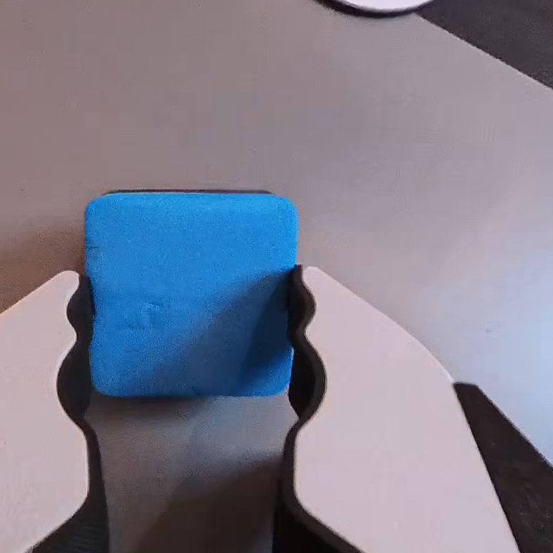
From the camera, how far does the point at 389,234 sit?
178mm

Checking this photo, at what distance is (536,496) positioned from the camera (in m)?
0.08

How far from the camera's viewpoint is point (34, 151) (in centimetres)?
16.7

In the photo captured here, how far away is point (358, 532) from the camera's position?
6.9 centimetres

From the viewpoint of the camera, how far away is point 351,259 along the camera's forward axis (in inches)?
6.87

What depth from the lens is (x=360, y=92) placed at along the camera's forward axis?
0.19 m

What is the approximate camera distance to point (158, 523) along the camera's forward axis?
0.14m
